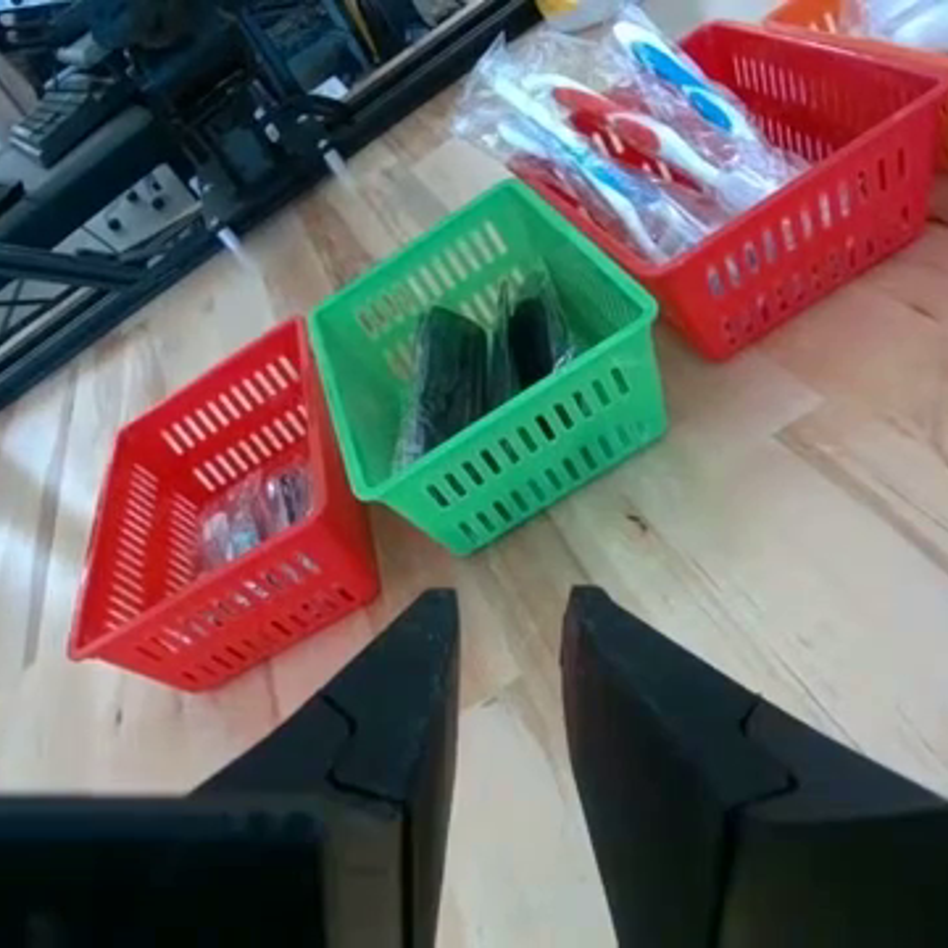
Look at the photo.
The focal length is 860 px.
My hand camera: how far up or down to the red basket @ x=180, y=622 from my aim?
down 101 mm

How far away from the fingertips is the green basket @ x=583, y=420?
approx. 182 mm

How far must I translate sideways so my jaws align with the red basket @ x=180, y=622?
left 101 mm

Approach-axis distance from fingertips to the red basket @ x=180, y=622, please.
approx. 173 mm

